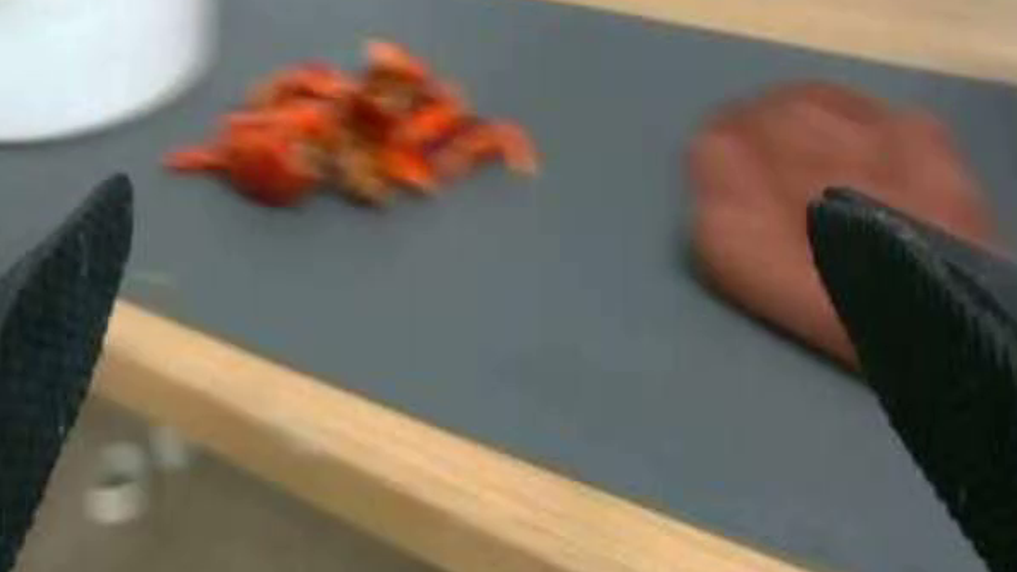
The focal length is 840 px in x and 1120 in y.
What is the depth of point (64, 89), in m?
0.464
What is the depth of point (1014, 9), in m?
0.675
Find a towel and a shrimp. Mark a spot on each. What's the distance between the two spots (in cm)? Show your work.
Towel: pixel (776, 180), depth ≈ 42.7 cm
Shrimp: pixel (353, 132), depth ≈ 44.0 cm
Gap across the image ≈ 21.9 cm
Depth gap = 44.0 - 42.7 = 1.3 cm
Total distance = √(gap across the image² + depth gap²) = √(21.9² + 1.3²) = 21.9 cm
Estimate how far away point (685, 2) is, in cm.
67.0
